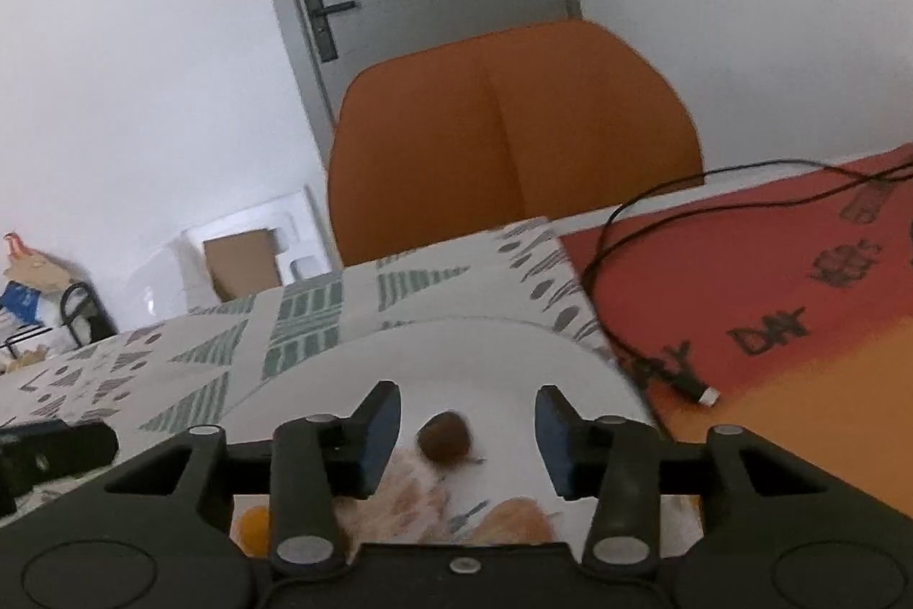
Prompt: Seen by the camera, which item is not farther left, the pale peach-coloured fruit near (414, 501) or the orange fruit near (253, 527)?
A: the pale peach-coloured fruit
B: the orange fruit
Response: A

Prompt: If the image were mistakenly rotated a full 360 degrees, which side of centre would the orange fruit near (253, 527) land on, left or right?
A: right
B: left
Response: B

